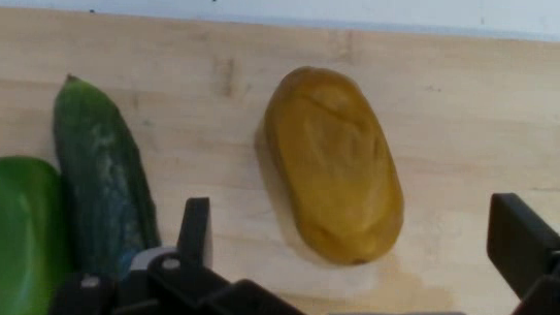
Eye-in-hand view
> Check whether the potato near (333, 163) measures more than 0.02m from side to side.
yes
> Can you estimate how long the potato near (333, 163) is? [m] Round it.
about 0.09m
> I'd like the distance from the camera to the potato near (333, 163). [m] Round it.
about 0.26m
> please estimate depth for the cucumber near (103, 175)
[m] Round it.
about 0.28m
